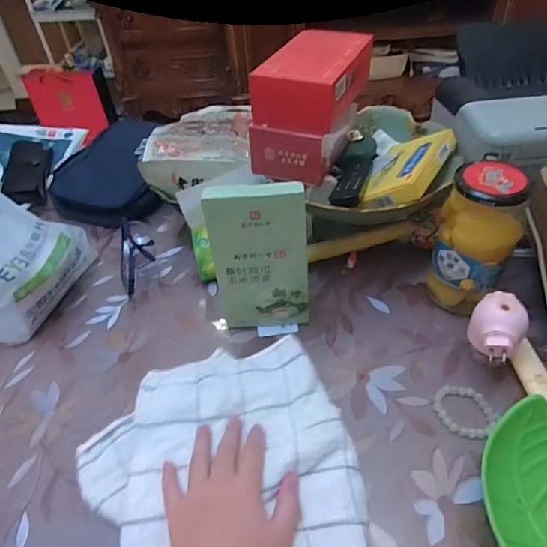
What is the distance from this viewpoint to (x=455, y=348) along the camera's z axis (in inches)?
22.71

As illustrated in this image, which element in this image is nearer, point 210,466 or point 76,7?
point 210,466

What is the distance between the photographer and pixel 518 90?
775 mm

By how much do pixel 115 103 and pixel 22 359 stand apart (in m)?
1.767

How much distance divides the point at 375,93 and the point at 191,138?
1540mm

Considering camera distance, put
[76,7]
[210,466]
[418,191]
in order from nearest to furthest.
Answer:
1. [210,466]
2. [418,191]
3. [76,7]

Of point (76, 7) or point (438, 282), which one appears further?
point (76, 7)

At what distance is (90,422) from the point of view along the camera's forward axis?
0.540m

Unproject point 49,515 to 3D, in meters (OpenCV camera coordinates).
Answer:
(-0.230, 0.248, 0.471)

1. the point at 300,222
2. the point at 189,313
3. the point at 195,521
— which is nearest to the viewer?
the point at 195,521

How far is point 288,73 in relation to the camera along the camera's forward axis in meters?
0.542

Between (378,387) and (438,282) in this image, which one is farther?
(438,282)

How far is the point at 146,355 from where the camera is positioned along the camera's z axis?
0.604m

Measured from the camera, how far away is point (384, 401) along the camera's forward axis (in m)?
0.534

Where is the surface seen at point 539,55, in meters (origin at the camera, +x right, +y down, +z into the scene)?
(0.439, -0.361, 0.762)

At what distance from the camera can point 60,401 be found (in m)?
0.563

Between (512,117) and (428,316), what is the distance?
0.281 metres

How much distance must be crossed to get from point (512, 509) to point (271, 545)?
22.6 centimetres

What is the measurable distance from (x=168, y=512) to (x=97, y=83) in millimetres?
2050

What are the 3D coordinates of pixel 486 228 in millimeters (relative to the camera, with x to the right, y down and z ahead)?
(247, -53, 534)

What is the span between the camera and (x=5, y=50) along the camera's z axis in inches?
86.03

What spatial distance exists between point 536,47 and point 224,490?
32.21 inches

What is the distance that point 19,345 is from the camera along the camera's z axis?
0.633 m
